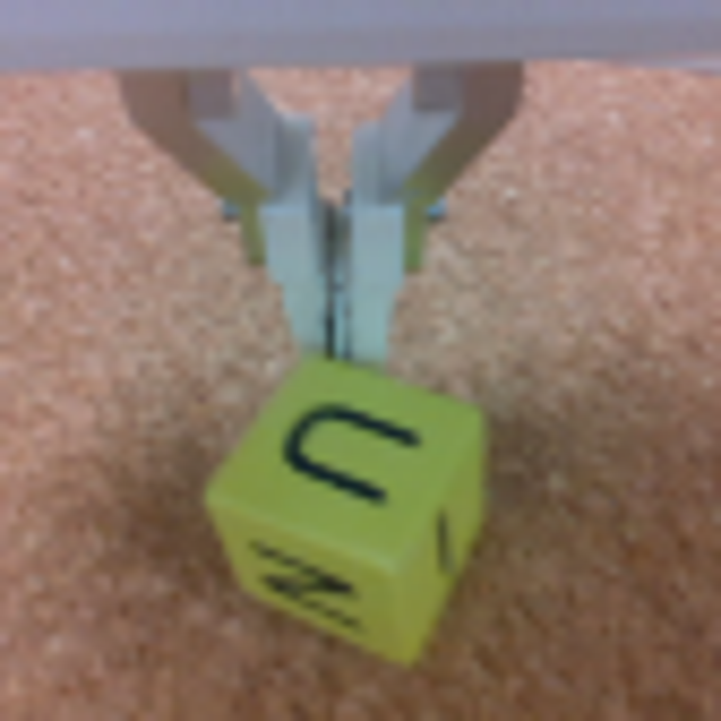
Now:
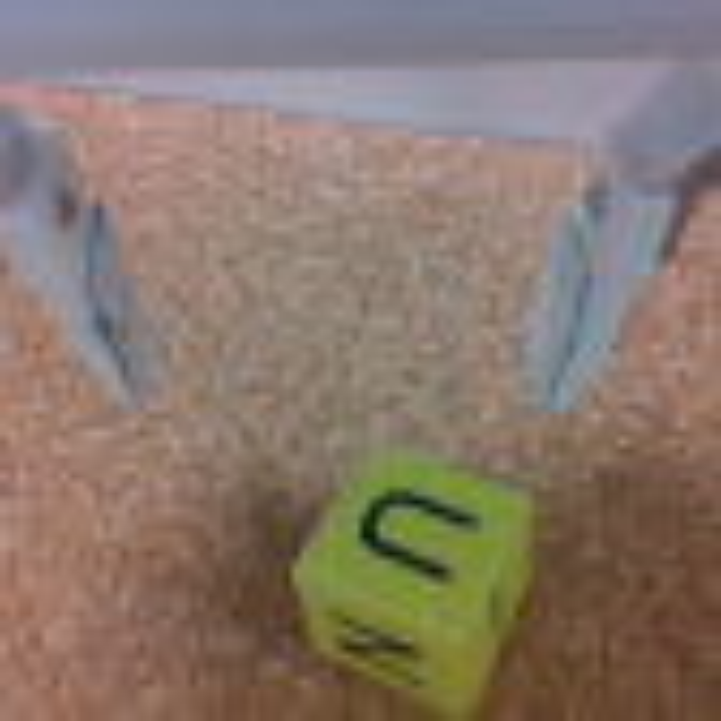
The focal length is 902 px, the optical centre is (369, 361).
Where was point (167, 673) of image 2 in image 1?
[74, 620]
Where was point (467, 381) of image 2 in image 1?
[423, 303]
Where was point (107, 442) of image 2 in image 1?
[19, 370]
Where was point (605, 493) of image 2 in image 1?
[572, 420]
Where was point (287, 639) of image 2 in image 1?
[211, 581]
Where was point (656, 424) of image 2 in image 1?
[630, 345]
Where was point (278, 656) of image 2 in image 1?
[201, 599]
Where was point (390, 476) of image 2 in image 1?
[322, 390]
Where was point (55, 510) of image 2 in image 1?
out of view
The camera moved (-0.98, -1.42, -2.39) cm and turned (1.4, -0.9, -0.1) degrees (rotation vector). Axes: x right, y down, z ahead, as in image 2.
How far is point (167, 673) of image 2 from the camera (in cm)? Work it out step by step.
In image 1: (74, 620)
Lens distortion: small
Without the rotation = (74, 620) rotated by (-1.4, 0.9, 0.1) degrees = (87, 642)
Parallax in x = 87 - 167 = -80 px
Pixels from centre = 87 - 369 = -282 px
Depth = (focal length * move right - pixels from centre * move ahead) / parallax = (902 * (-0.98) - (-282) * (-2.39)) / (-80) = (-883.96 - 673.98) / (-80) = -1557.94 / (-80) = 19.5 cm
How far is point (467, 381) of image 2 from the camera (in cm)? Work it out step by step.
In image 1: (423, 303)
Lens distortion: small
Without the rotation = (423, 303) rotated by (-1.4, 0.9, 0.1) degrees = (437, 325)
Parallax in y = 325 - 381 = -56 px
Pixels from centre = 325 - 361 = -36 px
Depth = (focal length * move down - pixels from centre * move ahead) / parallax = (902 * (-1.42) - (-36) * (-2.39)) / (-56) = (-1280.84 - 86.04) / (-56) = -1366.88 / (-56) = 24.4 cm
